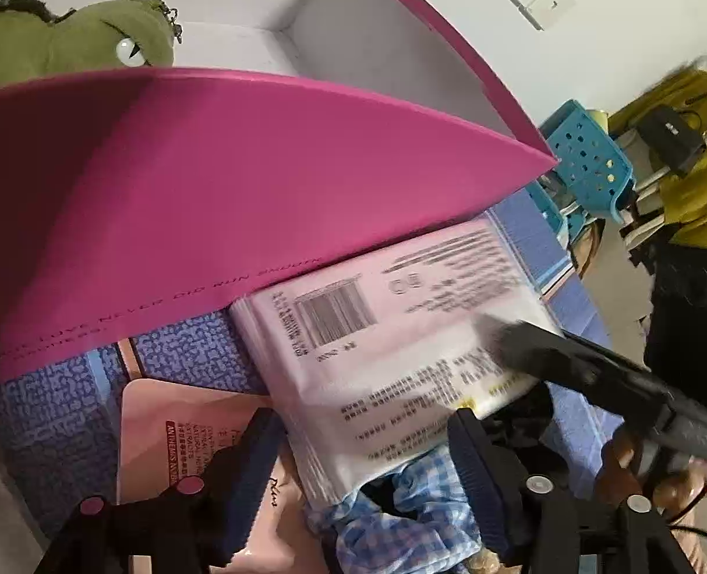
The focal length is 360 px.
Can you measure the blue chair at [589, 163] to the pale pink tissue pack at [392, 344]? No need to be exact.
80 centimetres.

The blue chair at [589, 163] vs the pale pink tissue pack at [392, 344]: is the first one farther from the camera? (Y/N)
Y.

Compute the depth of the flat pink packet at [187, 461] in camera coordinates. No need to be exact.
9 centimetres.

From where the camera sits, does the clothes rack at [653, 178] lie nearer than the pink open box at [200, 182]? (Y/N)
N.

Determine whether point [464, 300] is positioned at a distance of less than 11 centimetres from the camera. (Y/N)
N.

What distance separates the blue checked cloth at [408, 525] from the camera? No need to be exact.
9 centimetres.

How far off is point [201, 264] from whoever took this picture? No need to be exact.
9 centimetres.

